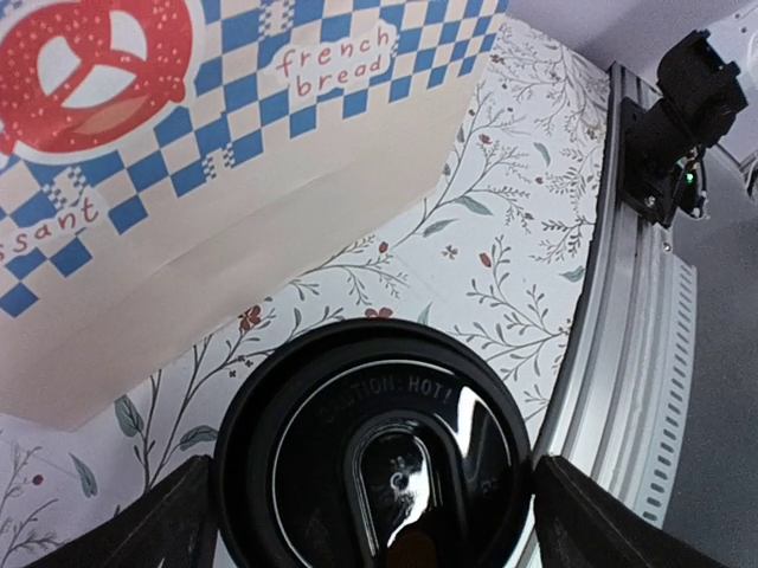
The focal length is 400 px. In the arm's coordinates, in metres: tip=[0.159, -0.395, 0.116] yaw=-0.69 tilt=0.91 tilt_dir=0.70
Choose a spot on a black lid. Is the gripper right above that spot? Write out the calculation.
Black lid: pixel (372, 449)
Going straight down, the gripper lands at: (376, 482)
Gap right in the picture ~ -0.003 m
Gap up in the picture ~ 0.008 m
Picture right, in the arm's axes = (cos(yaw), sin(yaw)) = (cos(-0.69), sin(-0.69)) = (0.771, -0.637)
Picture up, in the arm's axes = (-sin(yaw), cos(yaw)) = (0.637, 0.771)
Move = gap right * picture right + gap up * picture up = -0.003 * (0.771, -0.637) + 0.008 * (0.637, 0.771) = (0.003, 0.008) m
Goal = tip + move = (0.159, -0.395) + (0.003, 0.008) = (0.162, -0.387) m
Distance to move = sqrt(0.003**2 + 0.008**2) = 0.009 m
Lined up (within 0.02 m)? 0.009 < 0.02, so yes
